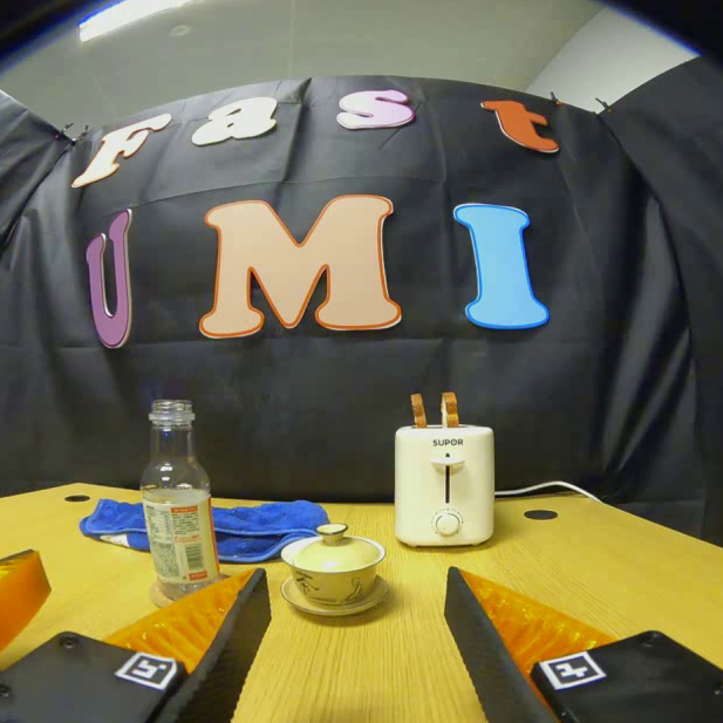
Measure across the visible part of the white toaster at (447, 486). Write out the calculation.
Physical size ≈ 12.8 cm
Opposite edges: (395, 486), (493, 486)
Size in pixels = 493 − 395 = 98 px
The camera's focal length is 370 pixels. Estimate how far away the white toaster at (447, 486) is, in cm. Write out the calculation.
Depth = focal length × physical size ÷ size in pixels = 370 × 12.8 ÷ 98 = 48.3 cm
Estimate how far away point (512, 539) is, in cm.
47.0
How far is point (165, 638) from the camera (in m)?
0.08
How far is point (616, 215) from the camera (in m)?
0.60
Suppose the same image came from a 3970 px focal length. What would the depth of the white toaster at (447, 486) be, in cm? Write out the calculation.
Depth = focal length × physical size ÷ size in pixels = 3970 × 12.8 ÷ 98 = 518.5 cm
